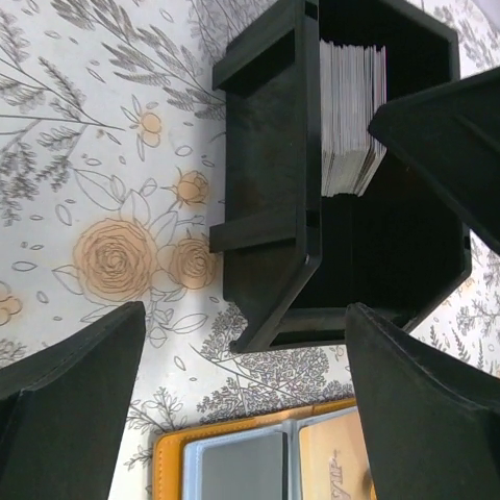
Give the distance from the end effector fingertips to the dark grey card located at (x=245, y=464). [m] Something like 0.120 m.
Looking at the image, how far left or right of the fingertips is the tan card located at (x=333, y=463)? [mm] That's 50 mm right.
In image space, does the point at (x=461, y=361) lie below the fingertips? Yes.
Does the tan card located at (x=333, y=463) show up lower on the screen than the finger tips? Yes.
